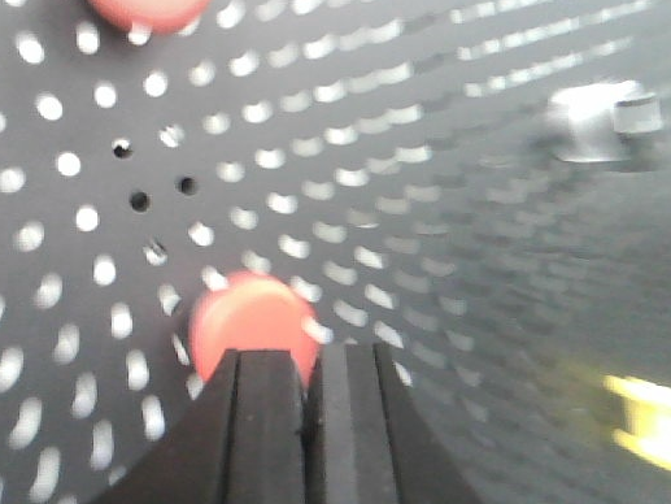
Looking at point (x=88, y=366) and point (x=536, y=292), what sits nearer the lens is point (x=88, y=366).
The camera sees point (x=354, y=443) at a depth of 86 mm.
The direct distance between point (x=508, y=257) and point (x=576, y=3) works out to 120 mm.
